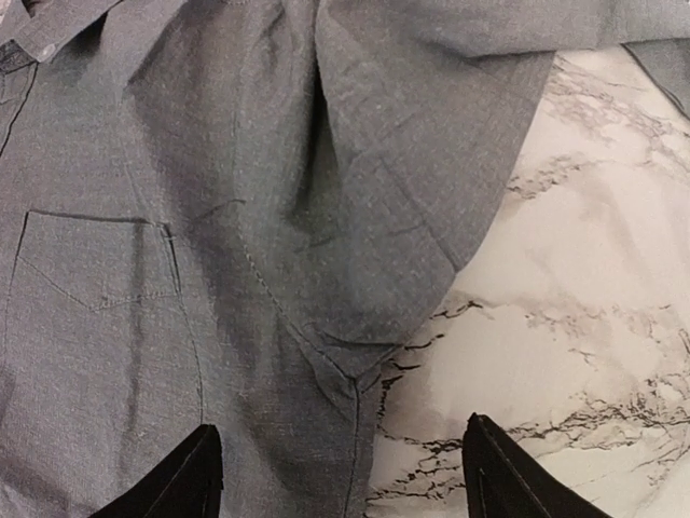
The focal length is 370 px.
In three-dimensional space, how far apart are the surface at (367, 383) and the surface at (502, 100)? Roughly 12.4 centimetres.
In three-dimensional space, how far apart are the surface at (55, 241) and the surface at (546, 466)? Roughly 22.2 centimetres.
In three-dimensional space, how far apart are the surface at (226, 243) and the surface at (110, 292)? Roughly 5.4 centimetres.
